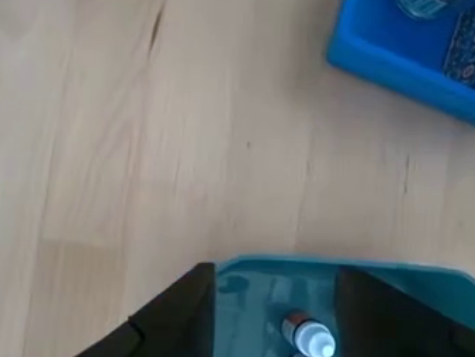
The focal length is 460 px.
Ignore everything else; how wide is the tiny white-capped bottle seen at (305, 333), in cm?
roughly 1.8cm
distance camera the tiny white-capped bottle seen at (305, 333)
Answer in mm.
roughly 235mm
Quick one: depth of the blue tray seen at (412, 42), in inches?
roughly 11.1in
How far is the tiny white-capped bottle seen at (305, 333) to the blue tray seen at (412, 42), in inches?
roughly 7.5in
